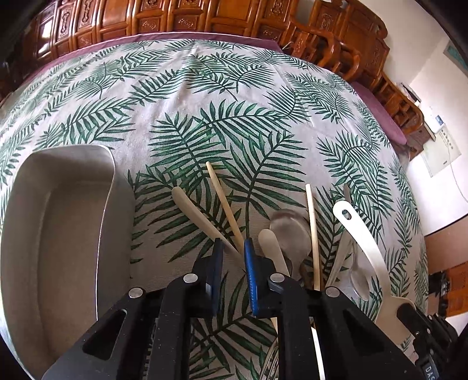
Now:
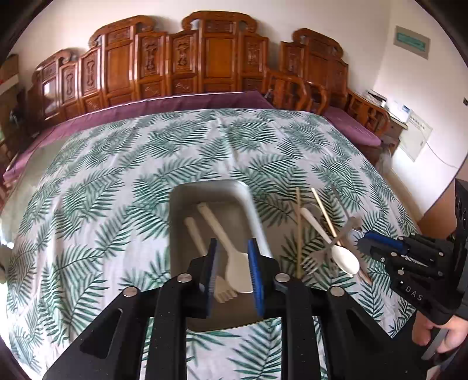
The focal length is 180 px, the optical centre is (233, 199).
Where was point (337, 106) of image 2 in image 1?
[366, 86]
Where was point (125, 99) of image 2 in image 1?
[119, 34]
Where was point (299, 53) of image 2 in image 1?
[336, 16]
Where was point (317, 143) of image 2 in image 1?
[336, 110]
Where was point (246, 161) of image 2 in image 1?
[196, 107]
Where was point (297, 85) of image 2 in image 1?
[324, 42]
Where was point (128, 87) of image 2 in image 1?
[123, 22]
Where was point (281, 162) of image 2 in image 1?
[264, 119]
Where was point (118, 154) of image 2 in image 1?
[51, 96]
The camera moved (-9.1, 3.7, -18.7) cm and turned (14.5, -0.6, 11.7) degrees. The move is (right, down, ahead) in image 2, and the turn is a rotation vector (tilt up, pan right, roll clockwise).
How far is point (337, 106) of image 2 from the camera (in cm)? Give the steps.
Match in image 1: (366, 86)
Lens distortion: too large to triangulate
Depth: about 127.6 cm
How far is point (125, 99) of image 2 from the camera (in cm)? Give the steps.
Match in image 1: (119, 34)
Lens distortion: too large to triangulate
Depth: about 94.8 cm
